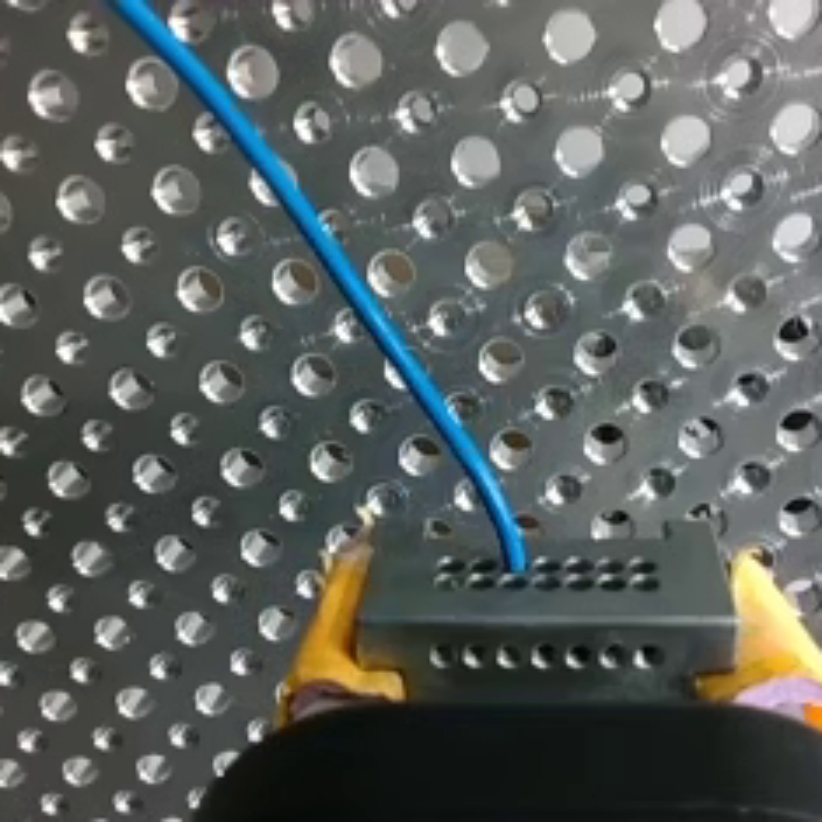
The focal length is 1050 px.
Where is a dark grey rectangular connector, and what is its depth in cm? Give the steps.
Pixel: (599, 627)
Endpoints: (361, 618), (731, 609)
Apparent size = sqrt((731 - 361)**2 + (618 - 609)**2) = 370 px
Physical size ~ 4.1 cm
Distance = focal length * physical size / apparent size = 1050 * 4.1 / 370 = 11.6 cm
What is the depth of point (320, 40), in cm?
19.6
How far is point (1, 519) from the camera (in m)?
0.242
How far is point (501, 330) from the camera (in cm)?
21.5
